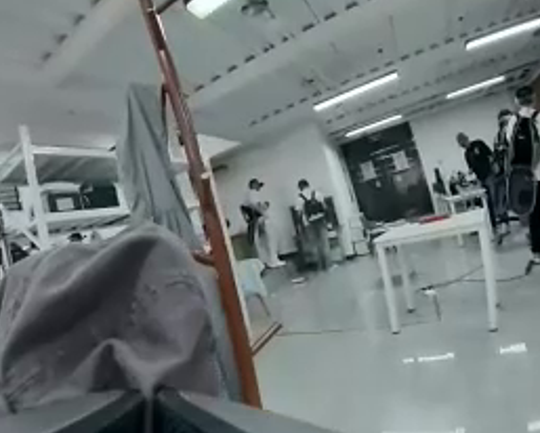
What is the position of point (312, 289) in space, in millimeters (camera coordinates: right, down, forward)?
(637, 1047, 4745)

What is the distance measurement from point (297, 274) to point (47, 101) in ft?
15.63

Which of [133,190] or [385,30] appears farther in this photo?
[385,30]

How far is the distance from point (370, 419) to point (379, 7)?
353.4 cm

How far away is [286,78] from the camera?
4237 mm

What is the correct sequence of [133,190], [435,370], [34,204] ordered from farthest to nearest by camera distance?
[435,370]
[34,204]
[133,190]

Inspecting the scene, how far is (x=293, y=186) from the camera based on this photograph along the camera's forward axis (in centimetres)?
575.5

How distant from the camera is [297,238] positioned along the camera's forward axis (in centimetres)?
578.3

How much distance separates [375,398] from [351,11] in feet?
11.04

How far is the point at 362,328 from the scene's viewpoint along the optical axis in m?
2.84

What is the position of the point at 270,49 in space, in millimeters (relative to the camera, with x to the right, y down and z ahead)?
(82, -1859, 3451)

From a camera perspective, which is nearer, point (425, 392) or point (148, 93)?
point (148, 93)

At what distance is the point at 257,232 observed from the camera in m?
5.62

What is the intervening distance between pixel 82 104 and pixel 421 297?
3.90m

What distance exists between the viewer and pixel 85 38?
190.9 centimetres

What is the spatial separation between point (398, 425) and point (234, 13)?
10.356 ft

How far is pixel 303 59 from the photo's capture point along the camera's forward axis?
12.628 feet

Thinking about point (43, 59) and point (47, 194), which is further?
point (43, 59)

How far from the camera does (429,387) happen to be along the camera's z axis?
170.1cm

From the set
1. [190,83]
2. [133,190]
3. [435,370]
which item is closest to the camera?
[133,190]

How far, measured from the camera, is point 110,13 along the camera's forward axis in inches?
70.11

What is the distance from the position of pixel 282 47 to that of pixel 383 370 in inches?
125.58

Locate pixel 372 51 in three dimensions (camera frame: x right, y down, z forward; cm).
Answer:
(145.9, -215.5, 418.1)
